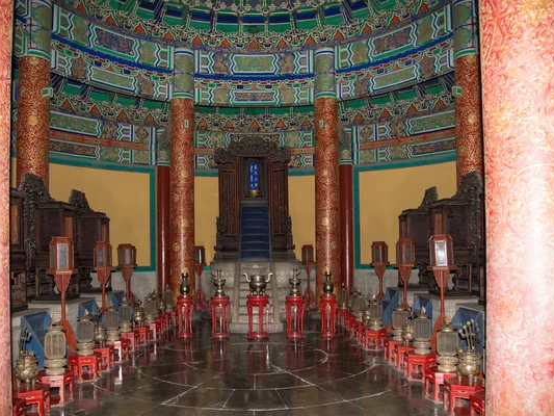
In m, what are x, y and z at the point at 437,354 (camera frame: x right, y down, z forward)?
(1.64, 1.50, 5.61)

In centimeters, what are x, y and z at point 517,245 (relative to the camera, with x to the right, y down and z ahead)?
(136, 22, 312)

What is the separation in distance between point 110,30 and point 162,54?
1.24m

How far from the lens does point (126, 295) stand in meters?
9.66

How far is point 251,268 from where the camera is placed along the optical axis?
11553 millimetres

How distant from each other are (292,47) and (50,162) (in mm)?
6239

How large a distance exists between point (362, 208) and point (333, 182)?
8.33ft

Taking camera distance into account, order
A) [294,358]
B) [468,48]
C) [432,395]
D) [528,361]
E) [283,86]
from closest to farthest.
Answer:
[528,361] → [432,395] → [294,358] → [468,48] → [283,86]

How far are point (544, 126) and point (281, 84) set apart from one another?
1062 centimetres

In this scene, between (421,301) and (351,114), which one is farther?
(351,114)

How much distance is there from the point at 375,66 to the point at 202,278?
665 centimetres

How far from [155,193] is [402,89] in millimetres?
6741

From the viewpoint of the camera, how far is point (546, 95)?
10.2 feet

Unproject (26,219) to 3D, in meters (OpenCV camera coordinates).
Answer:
(-3.61, 0.17, 7.74)

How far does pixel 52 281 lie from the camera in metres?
8.06

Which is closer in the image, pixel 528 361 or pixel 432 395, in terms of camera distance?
pixel 528 361

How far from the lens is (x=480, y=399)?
161 inches

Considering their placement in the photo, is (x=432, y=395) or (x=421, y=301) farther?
(x=421, y=301)

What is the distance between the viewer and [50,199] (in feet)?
27.1

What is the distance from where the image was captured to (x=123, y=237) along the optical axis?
44.6 ft

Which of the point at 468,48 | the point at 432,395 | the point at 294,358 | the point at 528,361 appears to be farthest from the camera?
the point at 468,48

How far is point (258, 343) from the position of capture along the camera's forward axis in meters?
8.21

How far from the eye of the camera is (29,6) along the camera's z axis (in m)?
9.52
